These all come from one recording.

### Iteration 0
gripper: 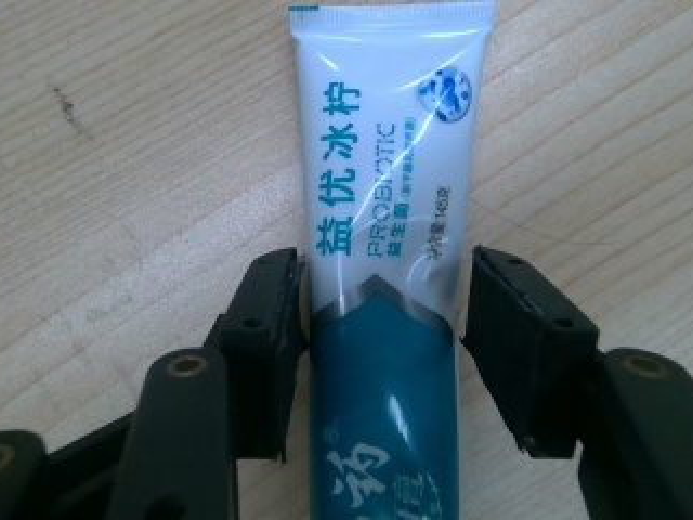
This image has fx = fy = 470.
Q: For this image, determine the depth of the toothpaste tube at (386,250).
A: 8.5 cm

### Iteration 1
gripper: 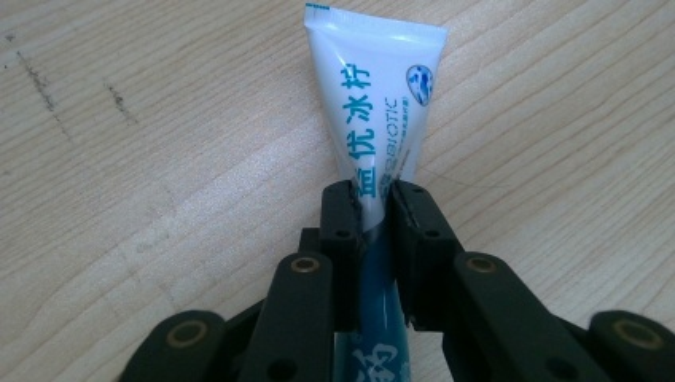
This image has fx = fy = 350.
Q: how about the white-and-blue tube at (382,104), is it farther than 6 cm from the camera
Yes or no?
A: yes
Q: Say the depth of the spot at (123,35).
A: 11.8 cm
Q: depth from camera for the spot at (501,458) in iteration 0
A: 11.7 cm
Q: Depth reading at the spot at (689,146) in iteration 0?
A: 11.9 cm

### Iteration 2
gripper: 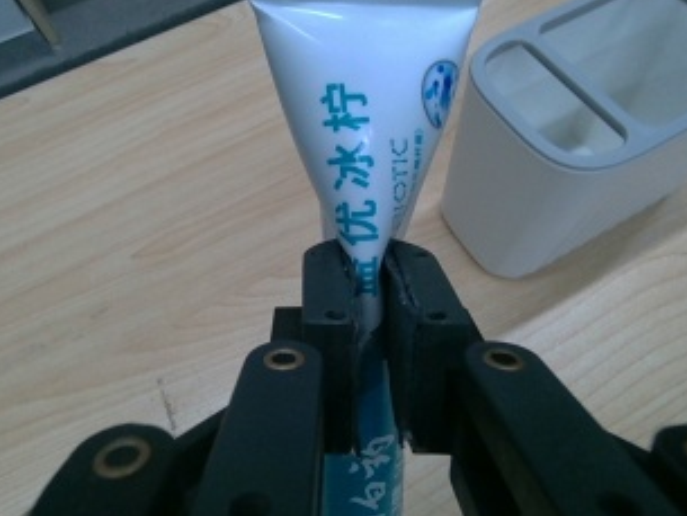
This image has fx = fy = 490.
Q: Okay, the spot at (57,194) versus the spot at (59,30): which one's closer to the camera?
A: the spot at (57,194)
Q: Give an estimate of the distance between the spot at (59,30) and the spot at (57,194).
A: 117.2 cm

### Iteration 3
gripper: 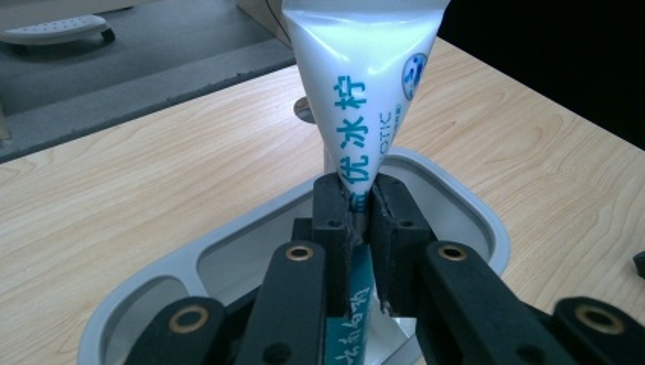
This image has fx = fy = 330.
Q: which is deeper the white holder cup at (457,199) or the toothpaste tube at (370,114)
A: the white holder cup
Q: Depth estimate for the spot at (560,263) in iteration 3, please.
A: 25.1 cm
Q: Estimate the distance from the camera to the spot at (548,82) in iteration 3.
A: 73.2 cm
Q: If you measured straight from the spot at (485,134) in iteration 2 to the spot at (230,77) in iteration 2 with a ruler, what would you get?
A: 22.1 cm
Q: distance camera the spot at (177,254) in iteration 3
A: 11.7 cm
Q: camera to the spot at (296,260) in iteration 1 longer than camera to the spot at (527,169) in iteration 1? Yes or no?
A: no
